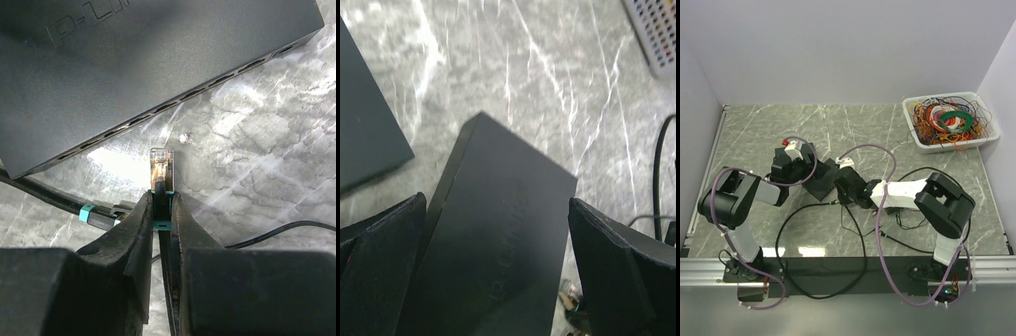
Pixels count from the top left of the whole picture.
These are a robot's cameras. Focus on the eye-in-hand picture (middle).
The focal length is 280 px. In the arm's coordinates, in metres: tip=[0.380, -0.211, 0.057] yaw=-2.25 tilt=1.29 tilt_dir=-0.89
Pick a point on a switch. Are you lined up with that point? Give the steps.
Switch: pixel (494, 238)
Where the gripper would land if it went straight down: (482, 206)
Offset right in the image ~ 0.009 m
Offset up in the image ~ -0.017 m
Image right, in the arm's axes = (cos(yaw), sin(yaw)) = (cos(-2.25), sin(-2.25)) = (-0.628, -0.778)
Image up, in the arm's axes = (-sin(yaw), cos(yaw)) = (0.778, -0.628)
Move = offset right * image right + offset up * image up = 0.009 * (-0.628, -0.778) + (-0.017) * (0.778, -0.628) = (-0.019, 0.004) m
Goal = tip + move = (0.380, -0.211) + (-0.019, 0.004) = (0.361, -0.207) m
Length of the move = sqrt((-0.019)**2 + 0.004**2) = 0.019 m
Lined up (within 0.02 m)? 0.019 < 0.02, so yes
